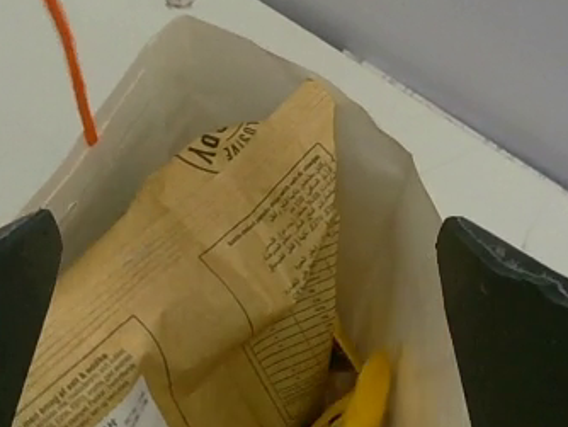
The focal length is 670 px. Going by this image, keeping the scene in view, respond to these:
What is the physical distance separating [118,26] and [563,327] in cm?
58.4

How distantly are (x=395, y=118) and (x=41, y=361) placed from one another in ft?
1.401

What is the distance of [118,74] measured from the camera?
581 millimetres

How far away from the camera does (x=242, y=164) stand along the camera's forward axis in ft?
0.845

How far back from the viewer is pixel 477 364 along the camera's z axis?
0.126 metres

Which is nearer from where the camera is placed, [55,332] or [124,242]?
[55,332]

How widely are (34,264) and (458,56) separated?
1.543ft

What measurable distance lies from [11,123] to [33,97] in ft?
0.100

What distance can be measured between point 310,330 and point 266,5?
43.2 cm

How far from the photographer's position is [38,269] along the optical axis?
0.138m

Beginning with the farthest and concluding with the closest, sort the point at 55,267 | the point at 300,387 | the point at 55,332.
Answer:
the point at 300,387 → the point at 55,332 → the point at 55,267

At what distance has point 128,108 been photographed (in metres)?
0.264

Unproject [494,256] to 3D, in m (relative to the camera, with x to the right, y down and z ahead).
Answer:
(0.037, 0.007, 0.118)

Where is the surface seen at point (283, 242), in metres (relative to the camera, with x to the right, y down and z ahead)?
(0.000, 0.011, 0.260)

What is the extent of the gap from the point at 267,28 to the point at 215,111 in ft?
1.189

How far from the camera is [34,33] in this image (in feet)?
1.954

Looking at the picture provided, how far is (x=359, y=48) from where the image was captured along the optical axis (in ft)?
2.005

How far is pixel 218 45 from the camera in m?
0.267

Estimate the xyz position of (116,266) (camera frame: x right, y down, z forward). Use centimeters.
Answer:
(-5.9, 1.8, 23.6)

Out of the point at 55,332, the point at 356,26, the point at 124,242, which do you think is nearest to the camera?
the point at 55,332

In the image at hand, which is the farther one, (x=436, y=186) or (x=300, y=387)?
(x=436, y=186)

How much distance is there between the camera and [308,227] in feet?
0.858

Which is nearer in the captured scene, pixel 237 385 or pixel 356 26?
pixel 237 385
